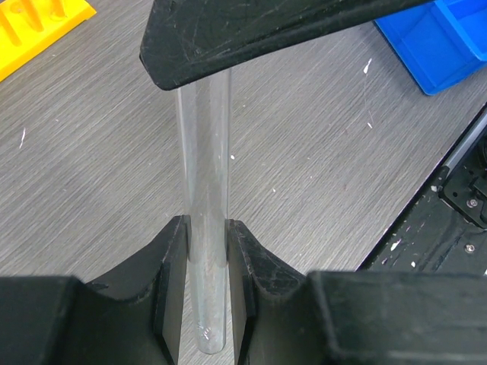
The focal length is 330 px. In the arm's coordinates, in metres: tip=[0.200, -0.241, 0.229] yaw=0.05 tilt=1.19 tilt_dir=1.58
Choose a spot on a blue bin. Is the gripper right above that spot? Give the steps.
Blue bin: pixel (450, 36)
Where the gripper would land: (204, 223)
Error right in the image ~ 0.297 m
Error up in the image ~ 0.251 m
Image right, in the arm's axes = (cos(yaw), sin(yaw)) = (cos(0.05), sin(0.05)) = (0.999, 0.050)
Image up, in the arm's axes = (-sin(yaw), cos(yaw)) = (-0.050, 0.999)
Move = error right * image right + error up * image up = 0.297 * (0.999, 0.050) + 0.251 * (-0.050, 0.999) = (0.284, 0.266) m
Target = tip + move = (0.200, -0.241) + (0.284, 0.266) = (0.484, 0.025) m
Distance to move = sqrt(0.284**2 + 0.266**2) = 0.389 m
Lined up (within 0.02 m)? 0.389 >= 0.02, so no
